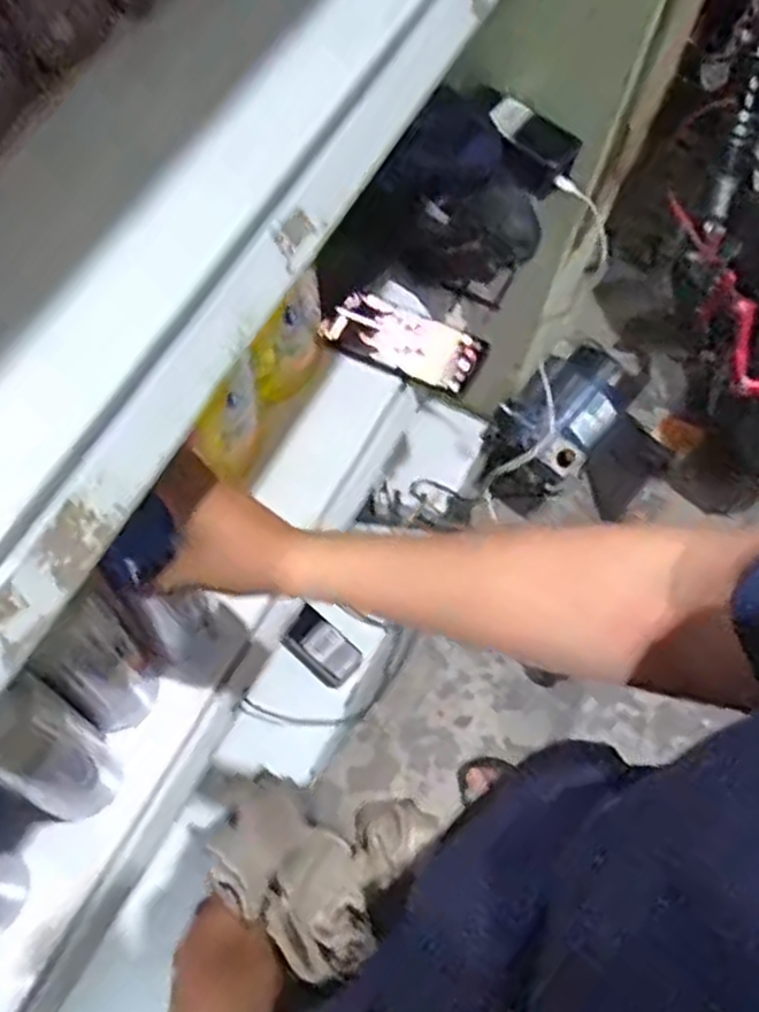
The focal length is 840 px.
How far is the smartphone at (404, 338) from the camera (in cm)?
81.1
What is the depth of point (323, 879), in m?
0.39
